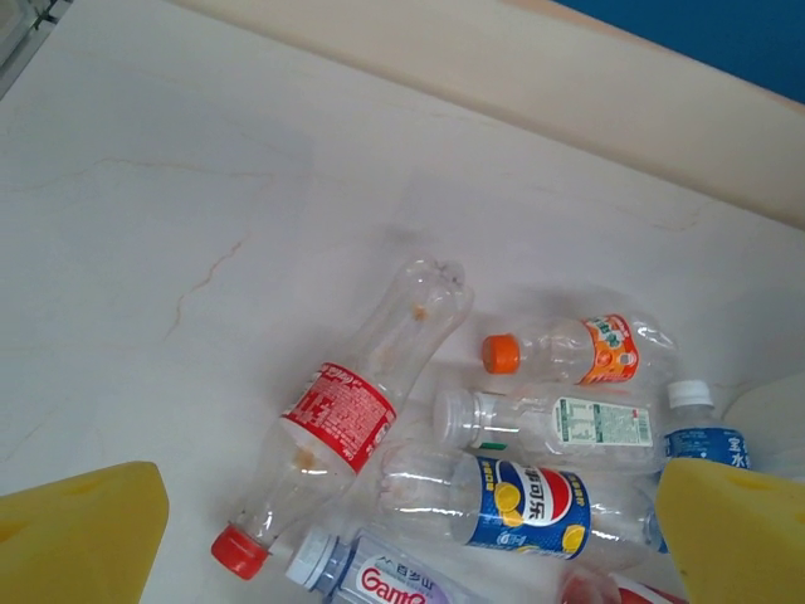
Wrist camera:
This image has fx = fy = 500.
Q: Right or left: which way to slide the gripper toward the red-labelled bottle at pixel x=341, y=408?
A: Compared with the jaws, the red-labelled bottle at pixel x=341, y=408 is off to the left.
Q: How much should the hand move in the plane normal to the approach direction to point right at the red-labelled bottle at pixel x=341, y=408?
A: The sideways and vertical offset from the gripper's axis to the red-labelled bottle at pixel x=341, y=408 is 4.0 cm left and 11.5 cm down.
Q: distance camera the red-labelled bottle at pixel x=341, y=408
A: The camera is separated from the red-labelled bottle at pixel x=341, y=408 by 29.8 cm.
